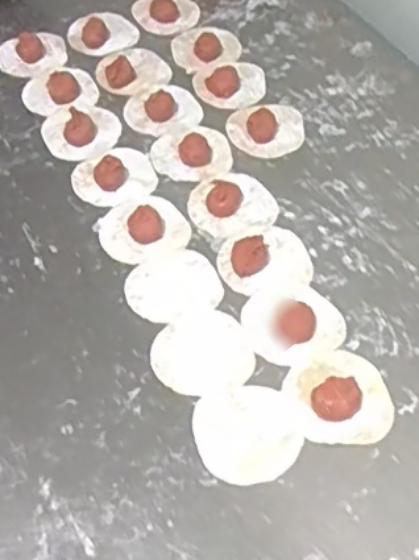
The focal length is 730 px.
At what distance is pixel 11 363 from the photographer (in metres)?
0.608

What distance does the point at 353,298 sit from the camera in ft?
2.123

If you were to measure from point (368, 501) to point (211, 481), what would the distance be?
113mm

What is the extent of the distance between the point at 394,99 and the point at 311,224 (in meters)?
0.210

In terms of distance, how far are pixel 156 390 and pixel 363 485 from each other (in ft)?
0.569

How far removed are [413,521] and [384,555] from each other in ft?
0.110

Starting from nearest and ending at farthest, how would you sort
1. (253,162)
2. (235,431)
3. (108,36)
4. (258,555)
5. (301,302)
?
(258,555)
(235,431)
(301,302)
(253,162)
(108,36)

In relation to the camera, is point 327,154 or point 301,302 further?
point 327,154

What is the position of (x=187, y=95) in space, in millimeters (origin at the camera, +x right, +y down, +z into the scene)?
(-24, -204, 816)

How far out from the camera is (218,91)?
2.668 feet

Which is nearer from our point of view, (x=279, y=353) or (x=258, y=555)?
(x=258, y=555)

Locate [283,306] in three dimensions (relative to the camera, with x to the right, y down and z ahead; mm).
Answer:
(64, 23, 634)

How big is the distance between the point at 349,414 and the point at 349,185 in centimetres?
25.6

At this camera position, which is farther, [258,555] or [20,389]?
[20,389]

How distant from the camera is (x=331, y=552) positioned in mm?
509

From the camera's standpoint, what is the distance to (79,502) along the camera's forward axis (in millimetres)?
529

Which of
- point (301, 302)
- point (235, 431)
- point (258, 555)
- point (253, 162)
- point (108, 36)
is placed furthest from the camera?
point (108, 36)

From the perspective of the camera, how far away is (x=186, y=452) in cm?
55.2

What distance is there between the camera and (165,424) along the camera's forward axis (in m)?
0.570

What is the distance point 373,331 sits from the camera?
0.623 m

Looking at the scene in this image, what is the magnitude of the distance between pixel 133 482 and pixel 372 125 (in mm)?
458

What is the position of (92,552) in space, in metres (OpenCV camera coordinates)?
(-0.081, 0.190, 0.506)

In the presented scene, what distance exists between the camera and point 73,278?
2.176 ft
